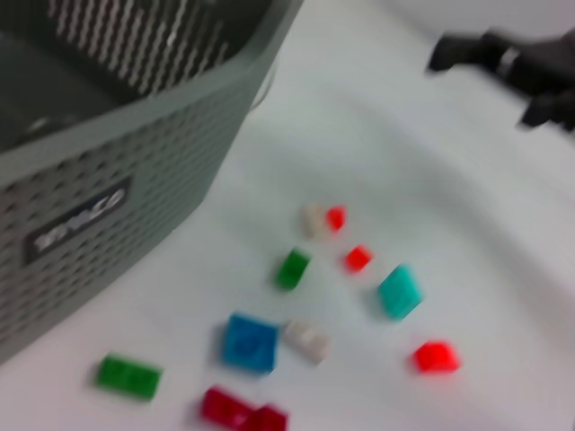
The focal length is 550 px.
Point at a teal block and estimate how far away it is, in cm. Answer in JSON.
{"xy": [399, 291], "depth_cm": 41.0}
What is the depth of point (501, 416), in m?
0.396
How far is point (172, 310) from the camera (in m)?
0.343
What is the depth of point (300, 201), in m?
0.469
